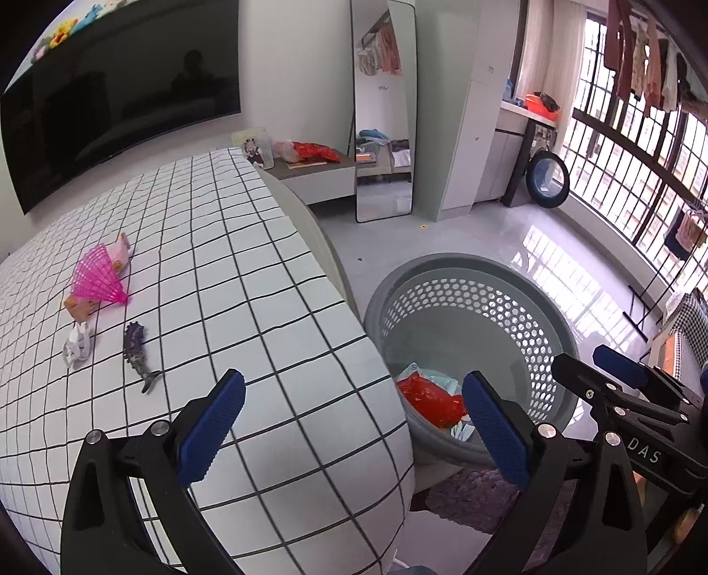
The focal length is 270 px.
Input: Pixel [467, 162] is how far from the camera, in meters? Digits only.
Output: 1.459
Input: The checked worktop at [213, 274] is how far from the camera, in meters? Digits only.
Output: 0.257
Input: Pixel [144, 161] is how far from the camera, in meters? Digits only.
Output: 0.943
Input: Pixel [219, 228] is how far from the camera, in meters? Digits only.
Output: 0.309
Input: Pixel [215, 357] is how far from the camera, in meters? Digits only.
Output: 0.195
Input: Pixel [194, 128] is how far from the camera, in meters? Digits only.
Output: 0.994
